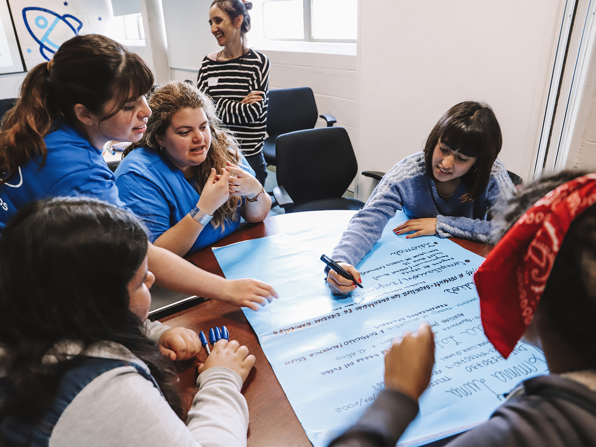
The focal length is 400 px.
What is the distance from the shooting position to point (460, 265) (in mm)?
1102

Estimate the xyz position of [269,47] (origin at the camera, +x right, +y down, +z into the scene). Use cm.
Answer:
(-27, -169, 377)

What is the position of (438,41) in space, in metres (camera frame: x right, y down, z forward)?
(0.67, -0.86, 1.90)

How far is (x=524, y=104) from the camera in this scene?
1.66 meters

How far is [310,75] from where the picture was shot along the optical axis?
10.8 ft

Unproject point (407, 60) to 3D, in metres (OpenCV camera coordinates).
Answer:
(0.56, -0.84, 2.06)

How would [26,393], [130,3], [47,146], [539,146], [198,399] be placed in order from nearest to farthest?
[26,393]
[198,399]
[47,146]
[539,146]
[130,3]

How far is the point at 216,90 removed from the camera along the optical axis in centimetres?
225

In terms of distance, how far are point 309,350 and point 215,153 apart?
847mm

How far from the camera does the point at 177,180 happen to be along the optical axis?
1303 mm

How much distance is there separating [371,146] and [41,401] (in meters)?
2.22

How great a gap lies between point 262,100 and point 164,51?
323cm

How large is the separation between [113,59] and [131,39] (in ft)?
16.8

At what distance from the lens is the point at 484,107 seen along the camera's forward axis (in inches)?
50.9

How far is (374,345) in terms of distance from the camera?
0.81 metres

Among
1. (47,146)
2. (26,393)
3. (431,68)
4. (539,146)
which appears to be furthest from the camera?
(431,68)

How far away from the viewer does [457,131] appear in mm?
1256

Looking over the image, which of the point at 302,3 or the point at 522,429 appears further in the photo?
the point at 302,3

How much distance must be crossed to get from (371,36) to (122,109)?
1680 millimetres

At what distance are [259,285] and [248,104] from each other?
1.51 m

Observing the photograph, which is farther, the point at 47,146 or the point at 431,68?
the point at 431,68

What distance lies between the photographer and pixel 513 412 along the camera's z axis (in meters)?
0.42

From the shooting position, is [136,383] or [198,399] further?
[198,399]
